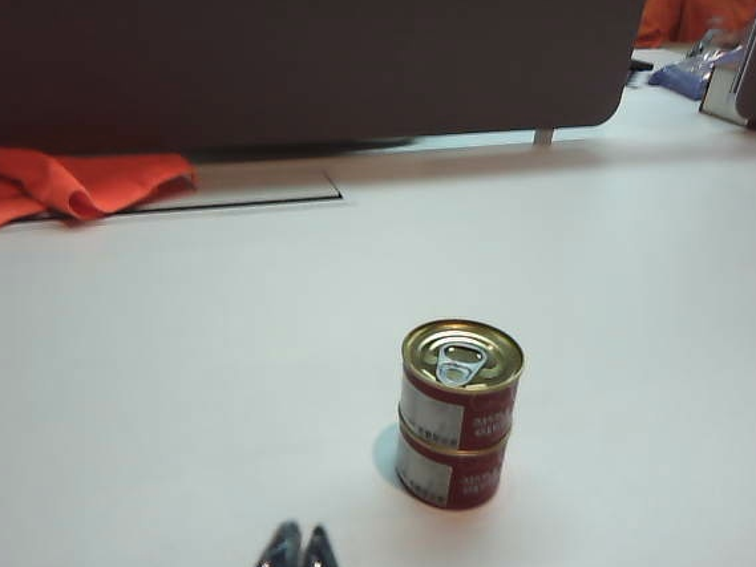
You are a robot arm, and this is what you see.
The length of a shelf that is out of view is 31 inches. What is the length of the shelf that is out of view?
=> The shelf is 31 inches long.
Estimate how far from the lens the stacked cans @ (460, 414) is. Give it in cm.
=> 25.2 cm
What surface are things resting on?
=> A white tabletop
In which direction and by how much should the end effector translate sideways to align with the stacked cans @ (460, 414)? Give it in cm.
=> 4.9 cm right
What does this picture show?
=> It shows two small red cans stacked on a white table, with an orange cloth and a dark panel behind them.
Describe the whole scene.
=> Two small dark red cans are stacked one on top of the other on a white table, with a silver pull tab on the upper can's gold lid. Behind them is a dark panel running across the table, with a piece of orange cloth on the left. More orange material and some other items, including something in blue and clear plastic, are in the background at the top right.
